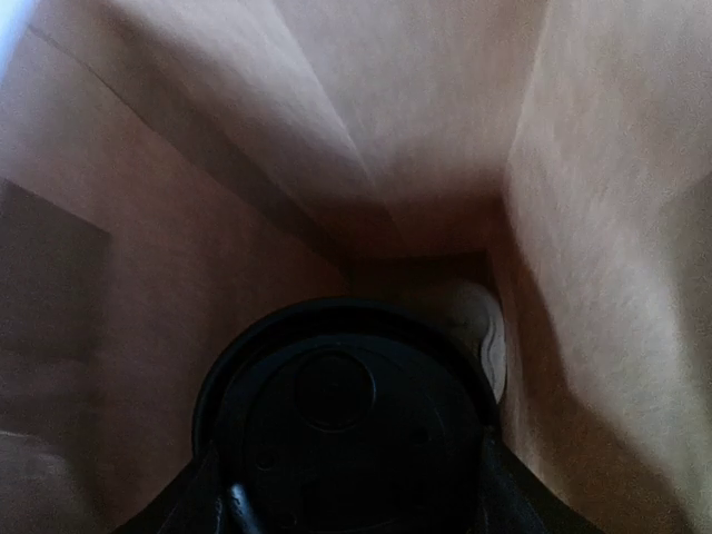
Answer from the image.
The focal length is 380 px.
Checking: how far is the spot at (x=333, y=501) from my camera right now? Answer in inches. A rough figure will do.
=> 3 in
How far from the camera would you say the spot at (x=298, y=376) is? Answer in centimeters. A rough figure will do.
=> 9 cm
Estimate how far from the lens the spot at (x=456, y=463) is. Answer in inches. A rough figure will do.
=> 3 in
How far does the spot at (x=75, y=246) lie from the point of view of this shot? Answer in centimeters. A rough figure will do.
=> 9 cm
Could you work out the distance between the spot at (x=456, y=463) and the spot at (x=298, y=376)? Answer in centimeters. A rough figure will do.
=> 4 cm
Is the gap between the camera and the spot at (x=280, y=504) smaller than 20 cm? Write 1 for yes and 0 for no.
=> 1
